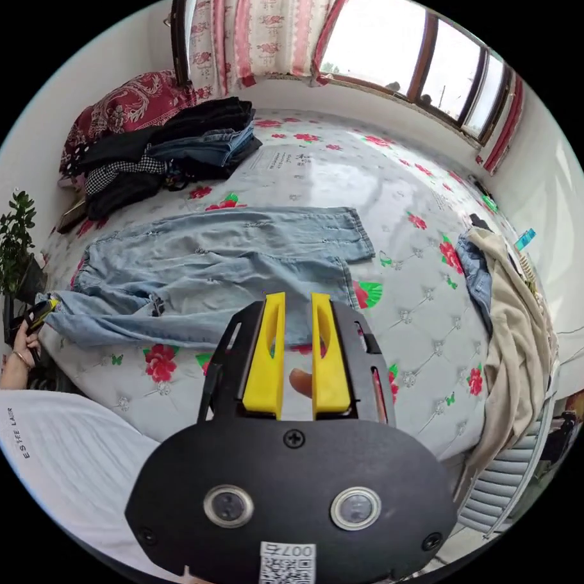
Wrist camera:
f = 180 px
How far from the camera would you say the point at (193,338) is? Roughly is fine. Write numbers in words.
twenty-eight centimetres
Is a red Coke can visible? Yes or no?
no
Locate any light blue jeans with one point.
(216,268)
